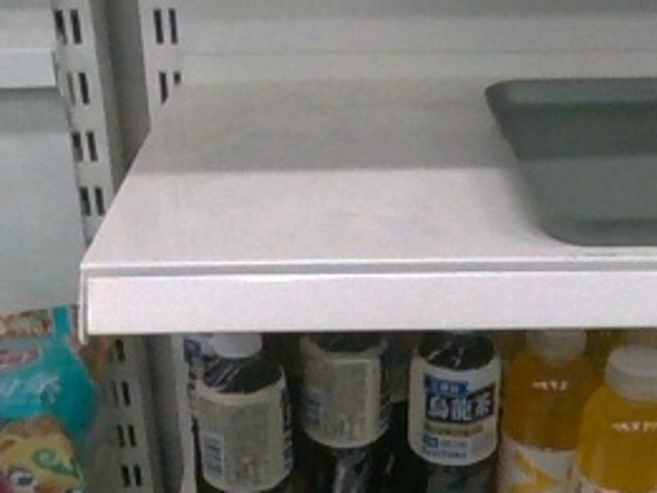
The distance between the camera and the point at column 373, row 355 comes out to 68.4 cm.
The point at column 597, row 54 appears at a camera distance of 82.3 cm.
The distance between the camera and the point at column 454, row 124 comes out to 71.8 cm.
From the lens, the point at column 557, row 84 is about 73.6 cm away.
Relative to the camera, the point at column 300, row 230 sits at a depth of 55.3 cm.
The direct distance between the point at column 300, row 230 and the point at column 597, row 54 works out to 38.3 cm.
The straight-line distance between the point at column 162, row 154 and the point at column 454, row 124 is 20.3 cm.
